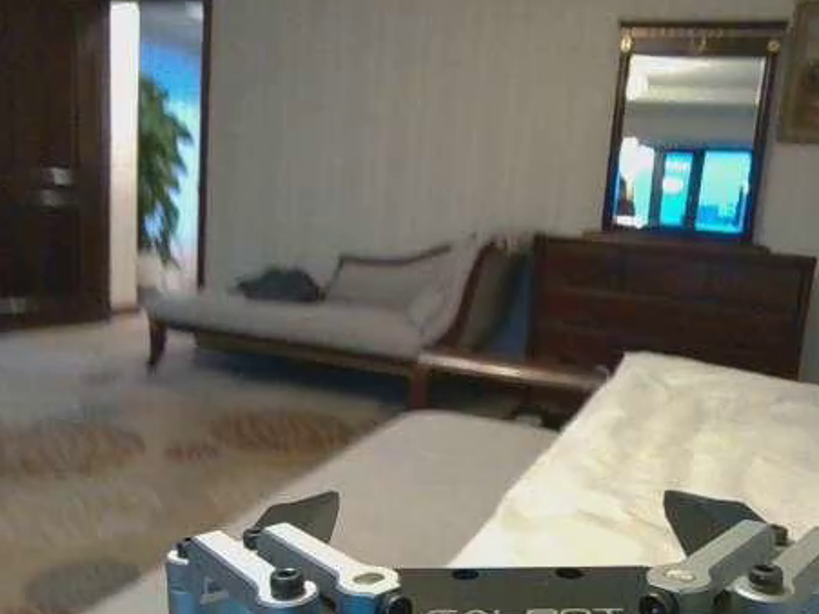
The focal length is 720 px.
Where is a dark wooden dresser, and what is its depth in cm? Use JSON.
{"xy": [612, 295], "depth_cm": 303.6}
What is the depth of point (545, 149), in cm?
350.8
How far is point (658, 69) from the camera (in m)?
3.27
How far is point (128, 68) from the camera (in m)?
4.52
